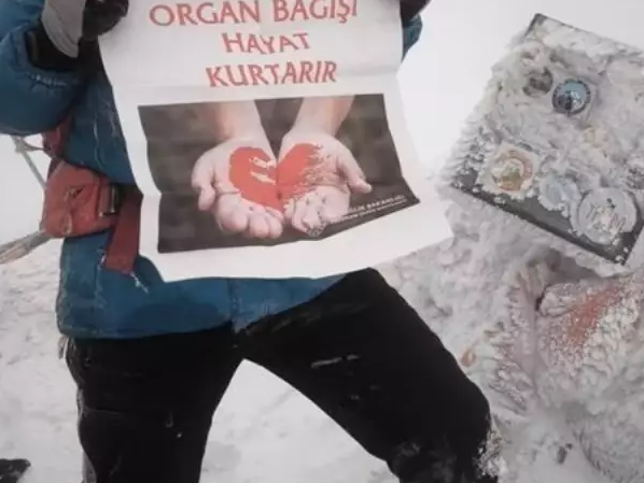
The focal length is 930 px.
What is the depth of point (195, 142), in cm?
115.1
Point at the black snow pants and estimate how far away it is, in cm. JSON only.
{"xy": [165, 473], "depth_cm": 125.7}
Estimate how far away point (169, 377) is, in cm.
123.7
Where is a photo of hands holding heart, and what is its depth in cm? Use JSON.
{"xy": [271, 169], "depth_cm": 118.9}
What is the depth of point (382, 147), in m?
1.24
